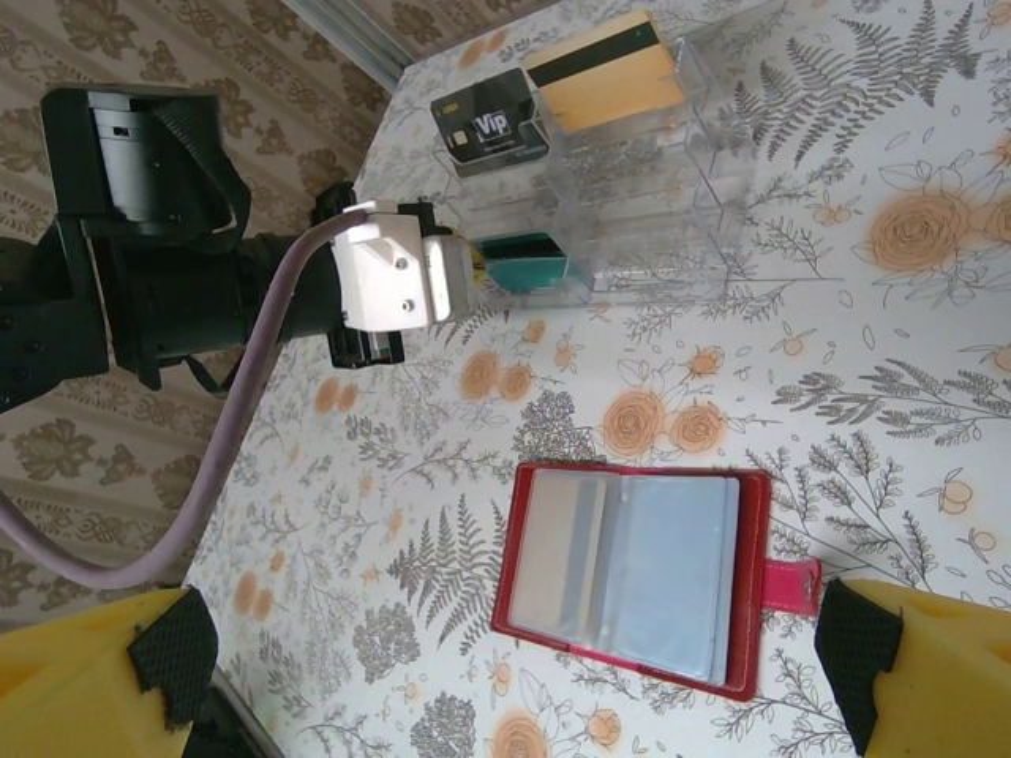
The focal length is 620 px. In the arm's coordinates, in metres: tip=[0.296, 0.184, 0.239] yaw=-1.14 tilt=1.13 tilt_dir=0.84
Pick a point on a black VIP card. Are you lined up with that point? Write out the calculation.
Black VIP card: at (490, 127)
Going straight down, the gripper lands at: (886, 688)
Offset right in the image ≈ -0.118 m
Offset up in the image ≈ 0.340 m
Image right, in the arm's axes = (cos(yaw), sin(yaw)) = (cos(-1.14), sin(-1.14)) = (0.418, -0.909)
Image up, in the arm's axes = (-sin(yaw), cos(yaw)) = (0.909, 0.418)
Move = offset right · image right + offset up · image up = -0.118 · (0.418, -0.909) + 0.340 · (0.909, 0.418) = (0.260, 0.249) m
New position = tip + move = (0.296, 0.184) + (0.260, 0.249) = (0.556, 0.433) m
Distance to move = √(0.260² + 0.249²) = 0.360 m
Lined up (within 0.02 m)? 0.360 ≥ 0.02, so no
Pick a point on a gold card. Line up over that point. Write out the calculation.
Gold card: at (608, 79)
Going straight down, the gripper lands at: (886, 688)
Offset right in the image ≈ -0.027 m
Offset up in the image ≈ 0.298 m
Image right, in the arm's axes = (cos(yaw), sin(yaw)) = (cos(-1.14), sin(-1.14)) = (0.418, -0.909)
Image up, in the arm's axes = (-sin(yaw), cos(yaw)) = (0.909, 0.418)
Move = offset right · image right + offset up · image up = -0.027 · (0.418, -0.909) + 0.298 · (0.909, 0.418) = (0.260, 0.149) m
New position = tip + move = (0.296, 0.184) + (0.260, 0.149) = (0.556, 0.333) m
Distance to move = √(0.260² + 0.149²) = 0.300 m
Lined up already (within 0.02 m)? 0.300 ≥ 0.02, so no
